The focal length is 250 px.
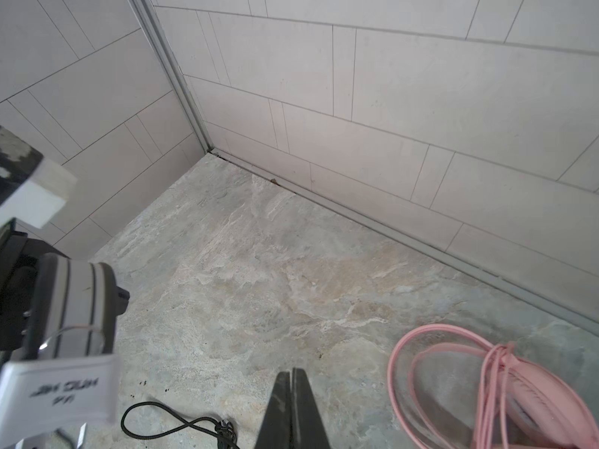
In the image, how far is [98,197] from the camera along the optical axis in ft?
2.10

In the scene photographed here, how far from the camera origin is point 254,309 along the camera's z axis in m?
0.49

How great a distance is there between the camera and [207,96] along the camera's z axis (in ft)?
2.24

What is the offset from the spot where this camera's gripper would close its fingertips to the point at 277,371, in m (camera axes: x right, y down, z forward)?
(-0.033, 0.182, 0.330)

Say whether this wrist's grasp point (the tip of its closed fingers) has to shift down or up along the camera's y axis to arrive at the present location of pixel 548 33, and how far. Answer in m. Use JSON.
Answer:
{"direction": "up", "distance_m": 0.230}

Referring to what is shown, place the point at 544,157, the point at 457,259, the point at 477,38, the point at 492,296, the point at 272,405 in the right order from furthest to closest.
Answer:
the point at 457,259 → the point at 492,296 → the point at 544,157 → the point at 477,38 → the point at 272,405

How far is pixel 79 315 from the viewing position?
0.12m

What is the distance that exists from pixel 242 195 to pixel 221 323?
0.32m

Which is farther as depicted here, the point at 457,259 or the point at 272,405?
the point at 457,259

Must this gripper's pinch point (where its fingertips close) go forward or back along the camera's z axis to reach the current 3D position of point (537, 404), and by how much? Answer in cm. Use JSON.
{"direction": "forward", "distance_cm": 20.1}

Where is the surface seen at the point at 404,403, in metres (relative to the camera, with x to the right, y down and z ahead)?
(0.160, 0.258, 0.378)

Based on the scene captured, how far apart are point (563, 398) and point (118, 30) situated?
95.1 cm

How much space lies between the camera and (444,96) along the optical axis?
0.36m

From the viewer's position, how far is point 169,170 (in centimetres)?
77.5

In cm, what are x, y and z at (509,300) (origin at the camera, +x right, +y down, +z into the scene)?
(36.7, 12.6, 44.9)

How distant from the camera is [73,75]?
53.2cm

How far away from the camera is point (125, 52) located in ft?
1.94

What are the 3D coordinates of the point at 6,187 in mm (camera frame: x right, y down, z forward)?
(-156, -19, 130)

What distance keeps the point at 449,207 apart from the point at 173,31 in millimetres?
691

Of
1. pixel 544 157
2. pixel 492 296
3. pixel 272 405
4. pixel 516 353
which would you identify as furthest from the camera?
pixel 492 296

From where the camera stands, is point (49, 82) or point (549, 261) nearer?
point (549, 261)

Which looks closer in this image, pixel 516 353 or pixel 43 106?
pixel 516 353

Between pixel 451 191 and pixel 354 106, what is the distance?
21.4 centimetres

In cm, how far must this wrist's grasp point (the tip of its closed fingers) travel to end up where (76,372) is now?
9.9

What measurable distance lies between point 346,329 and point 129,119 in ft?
2.29

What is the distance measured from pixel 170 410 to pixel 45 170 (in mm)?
419

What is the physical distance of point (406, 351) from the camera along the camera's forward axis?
0.42 m
